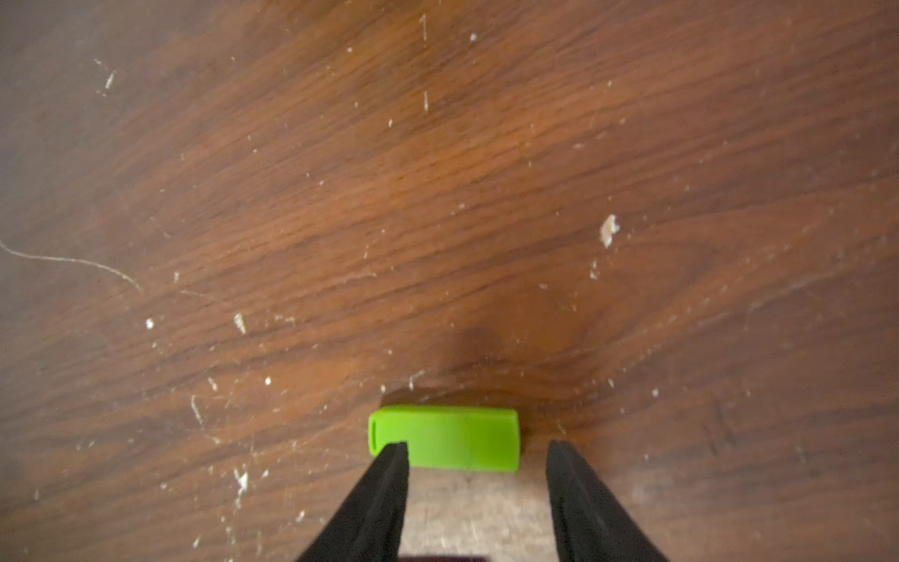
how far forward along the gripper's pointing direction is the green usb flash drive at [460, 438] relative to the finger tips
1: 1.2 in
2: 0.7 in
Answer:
2
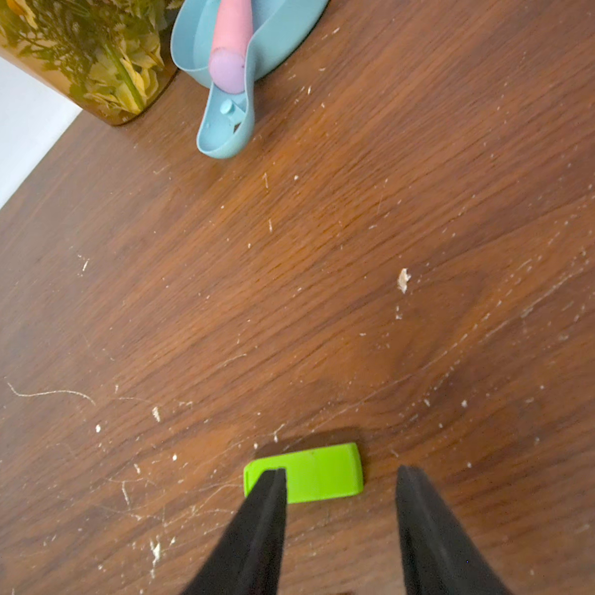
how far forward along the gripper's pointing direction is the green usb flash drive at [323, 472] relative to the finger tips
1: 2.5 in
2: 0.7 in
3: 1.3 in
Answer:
3
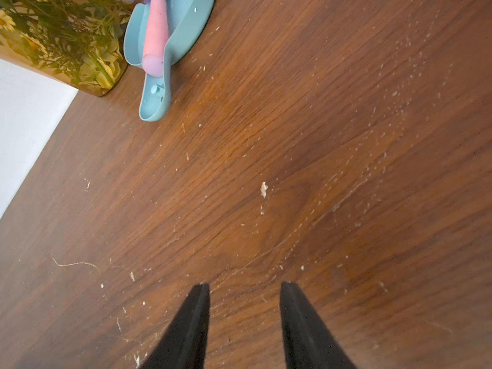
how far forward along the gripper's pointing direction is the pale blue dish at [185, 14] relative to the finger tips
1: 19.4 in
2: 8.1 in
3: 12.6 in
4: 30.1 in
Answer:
2
